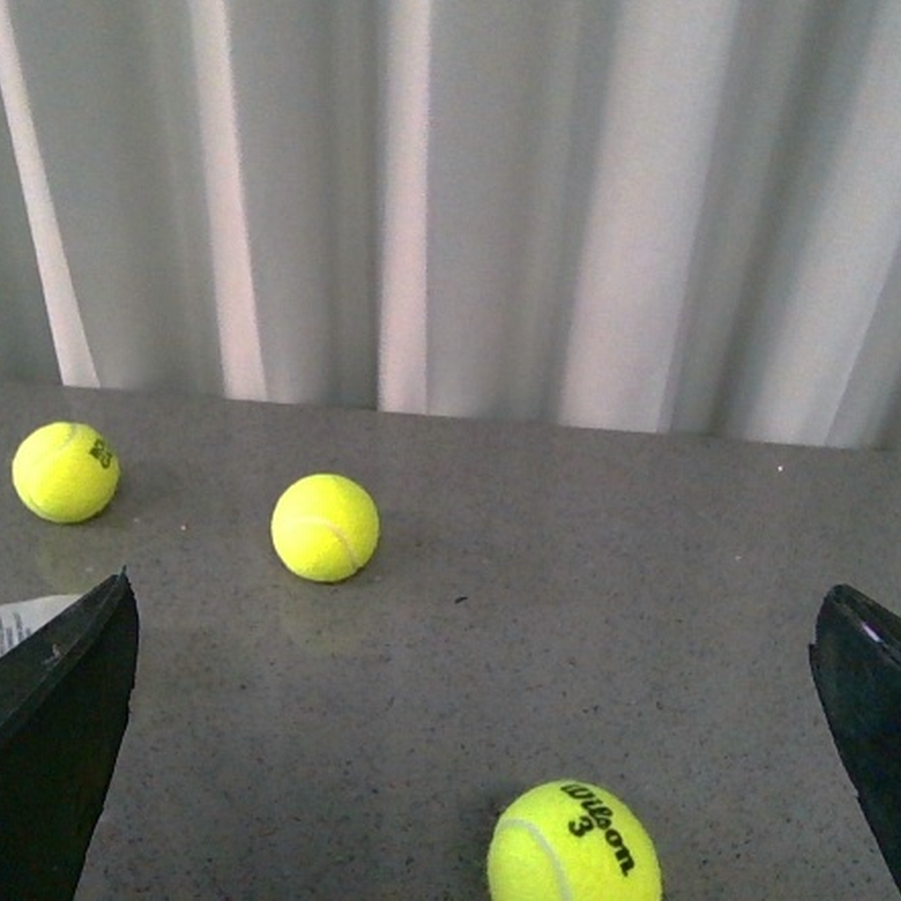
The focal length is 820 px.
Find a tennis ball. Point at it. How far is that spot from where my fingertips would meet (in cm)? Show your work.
Where the fingertips would meet: pixel (460, 604), depth ~ 10.0 cm
Tennis ball: pixel (569, 840), depth ~ 30.5 cm
Forward = object depth - fingertip depth = 30.5 - 10.0 = 20.5 cm
Right of the fingertips ~ 5.8 cm
Down from the fingertips ~ 13.6 cm
Total distance = sqrt(forward**2 + right**2 + down**2) = sqrt(20.5**2 + 5.8**2 + 13.6**2) = 25.3 cm
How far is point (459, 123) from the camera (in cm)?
58.5
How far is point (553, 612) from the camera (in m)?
0.50
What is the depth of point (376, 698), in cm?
44.4
